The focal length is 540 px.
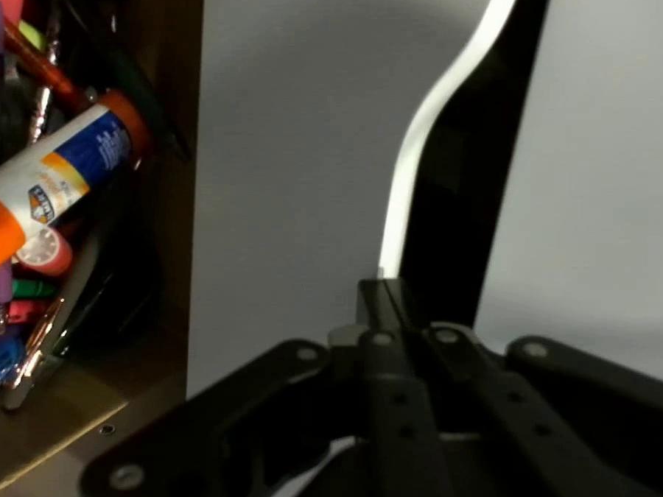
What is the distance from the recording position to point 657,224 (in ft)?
0.533

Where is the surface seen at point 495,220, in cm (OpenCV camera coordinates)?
(5.5, -0.9, 18.8)

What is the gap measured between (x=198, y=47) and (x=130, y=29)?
0.124 ft

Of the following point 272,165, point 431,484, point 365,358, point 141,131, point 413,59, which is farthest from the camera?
point 141,131

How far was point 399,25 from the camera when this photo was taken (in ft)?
0.510

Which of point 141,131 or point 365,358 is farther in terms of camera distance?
point 141,131

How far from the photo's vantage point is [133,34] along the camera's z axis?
237 millimetres

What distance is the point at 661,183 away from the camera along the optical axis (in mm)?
160

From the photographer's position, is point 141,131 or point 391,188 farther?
point 141,131

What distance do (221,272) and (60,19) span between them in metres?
0.131

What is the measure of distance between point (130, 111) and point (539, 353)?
0.609ft

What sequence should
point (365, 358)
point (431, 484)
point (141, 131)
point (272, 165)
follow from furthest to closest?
point (141, 131)
point (272, 165)
point (365, 358)
point (431, 484)

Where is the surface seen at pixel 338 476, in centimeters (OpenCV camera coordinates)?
(0.1, 3.7, 8.7)

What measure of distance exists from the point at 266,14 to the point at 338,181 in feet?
0.196

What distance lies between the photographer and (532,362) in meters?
0.119

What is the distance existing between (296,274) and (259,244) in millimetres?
19

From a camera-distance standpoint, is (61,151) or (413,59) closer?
(413,59)

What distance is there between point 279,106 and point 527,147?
81mm

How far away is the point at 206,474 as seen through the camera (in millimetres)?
86

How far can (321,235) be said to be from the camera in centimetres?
18.4

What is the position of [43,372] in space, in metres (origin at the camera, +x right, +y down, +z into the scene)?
(-0.135, 0.058, 0.243)

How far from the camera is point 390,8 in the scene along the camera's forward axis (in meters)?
0.156

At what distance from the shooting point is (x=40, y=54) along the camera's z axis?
21.4cm
